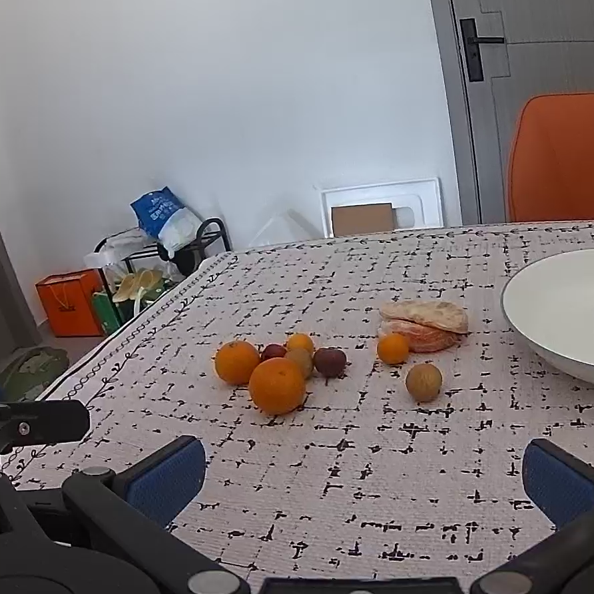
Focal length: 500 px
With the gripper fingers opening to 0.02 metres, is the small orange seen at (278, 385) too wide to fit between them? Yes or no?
Yes.
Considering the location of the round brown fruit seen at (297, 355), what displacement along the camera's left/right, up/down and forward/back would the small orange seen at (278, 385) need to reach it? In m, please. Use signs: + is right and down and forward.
[+0.008, -0.019, +0.040]
